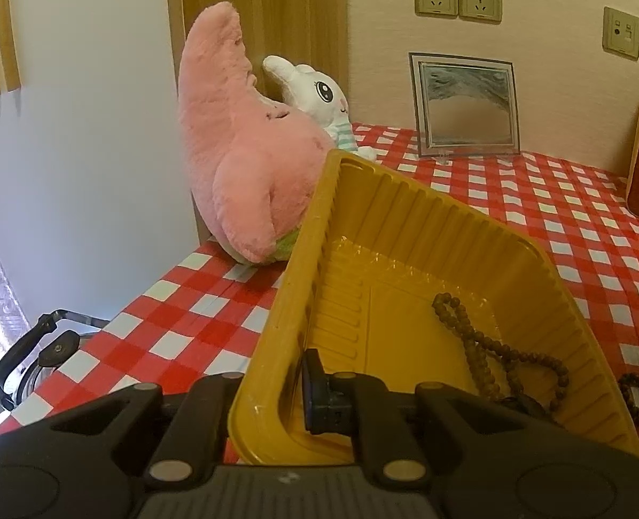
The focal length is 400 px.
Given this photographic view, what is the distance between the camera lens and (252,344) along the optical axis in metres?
0.293

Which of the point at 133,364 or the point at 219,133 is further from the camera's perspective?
the point at 219,133

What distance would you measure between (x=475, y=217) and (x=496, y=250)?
0.037m

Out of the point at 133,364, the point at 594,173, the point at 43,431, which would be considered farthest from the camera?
the point at 594,173

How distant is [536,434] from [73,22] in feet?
1.796

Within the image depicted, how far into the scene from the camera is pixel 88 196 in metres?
0.503

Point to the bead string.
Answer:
[486,349]

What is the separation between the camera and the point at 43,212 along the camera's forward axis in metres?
0.579

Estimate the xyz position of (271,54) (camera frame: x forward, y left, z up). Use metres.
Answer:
(0.473, 0.060, 0.270)

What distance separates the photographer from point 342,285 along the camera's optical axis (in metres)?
0.282

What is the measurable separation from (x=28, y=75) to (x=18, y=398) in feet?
1.487

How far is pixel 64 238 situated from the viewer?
591 millimetres

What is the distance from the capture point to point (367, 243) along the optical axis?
334 millimetres

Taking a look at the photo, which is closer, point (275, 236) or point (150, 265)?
point (275, 236)

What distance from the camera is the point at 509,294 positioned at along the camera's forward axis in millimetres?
322

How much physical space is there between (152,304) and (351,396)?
0.284 m

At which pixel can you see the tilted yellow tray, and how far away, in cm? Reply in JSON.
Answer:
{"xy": [411, 242], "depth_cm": 33.2}

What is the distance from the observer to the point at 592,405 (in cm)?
18.2

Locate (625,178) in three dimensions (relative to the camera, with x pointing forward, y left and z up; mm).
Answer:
(631, -639, 165)
